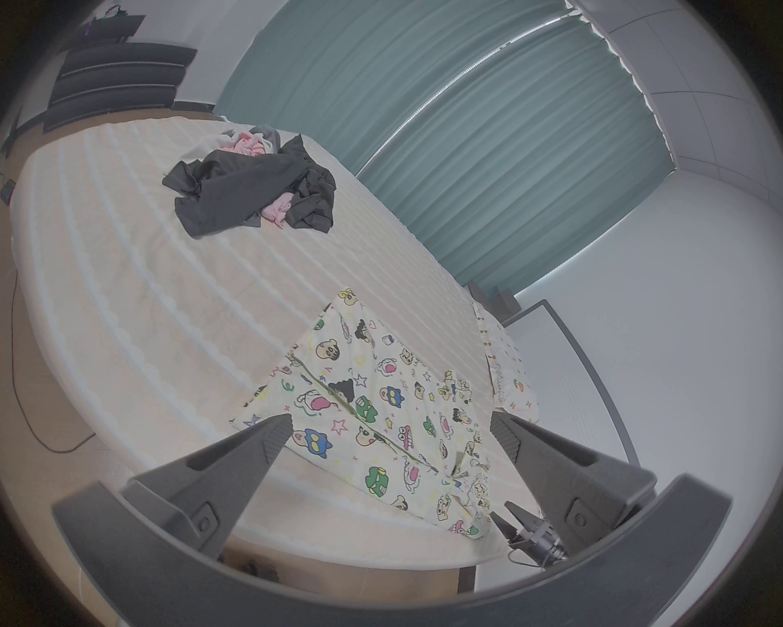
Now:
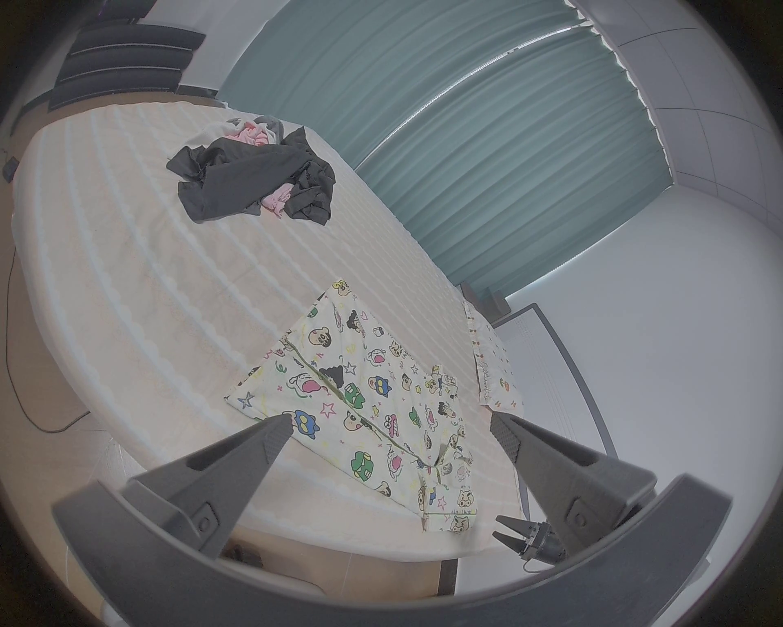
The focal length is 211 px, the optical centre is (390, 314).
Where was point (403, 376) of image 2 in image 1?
[415, 384]
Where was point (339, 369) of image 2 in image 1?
[349, 382]
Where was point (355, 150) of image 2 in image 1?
[355, 155]
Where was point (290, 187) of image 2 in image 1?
[290, 197]
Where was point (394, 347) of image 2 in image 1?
[405, 355]
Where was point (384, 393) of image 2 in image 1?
[397, 404]
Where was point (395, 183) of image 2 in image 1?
[397, 186]
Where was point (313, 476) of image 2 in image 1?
[326, 495]
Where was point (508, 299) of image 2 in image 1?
[517, 297]
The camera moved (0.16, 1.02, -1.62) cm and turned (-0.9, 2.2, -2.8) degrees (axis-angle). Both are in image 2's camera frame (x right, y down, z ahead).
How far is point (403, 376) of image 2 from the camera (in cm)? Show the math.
Match in image 1: (415, 384)
Lens distortion: small
Without the rotation = (415, 384) rotated by (0.9, -2.2, 2.8) degrees = (403, 381)
Parallax in y = 381 − 376 = 5 px, too small to triangulate
Depth ≈ 50.0 cm
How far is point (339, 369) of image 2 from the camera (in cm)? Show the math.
Match in image 1: (349, 382)
Lens distortion: small
Without the rotation = (349, 382) rotated by (0.9, -2.2, 2.8) degrees = (338, 377)
Parallax in y = 377 − 369 = 8 px, too small to triangulate
Depth ≈ 36.2 cm
